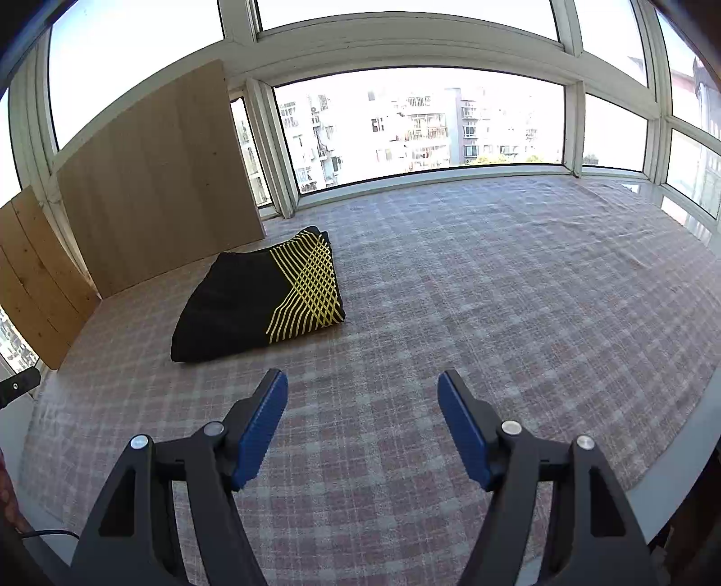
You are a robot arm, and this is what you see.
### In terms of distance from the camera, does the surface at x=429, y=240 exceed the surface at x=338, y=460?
Yep.

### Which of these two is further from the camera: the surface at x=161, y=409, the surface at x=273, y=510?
The surface at x=161, y=409.

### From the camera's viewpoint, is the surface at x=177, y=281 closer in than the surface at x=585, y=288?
Nope.

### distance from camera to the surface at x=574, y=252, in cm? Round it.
37 cm.

